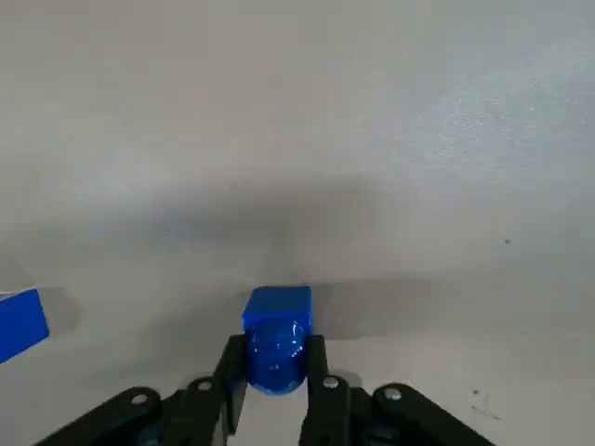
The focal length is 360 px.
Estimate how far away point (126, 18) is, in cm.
18.2
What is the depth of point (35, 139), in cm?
19.7
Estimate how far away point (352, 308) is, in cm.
18.8
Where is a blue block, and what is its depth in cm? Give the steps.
Location: (23, 325)
Endpoints: (10, 297), (25, 350)
Apparent size = √((25 − 10)² + (350 − 297)²) = 55 px
Physical size ≈ 2.9 cm
Distance = focal length × physical size / apparent size = 360 × 2.9 / 55 = 19.0 cm
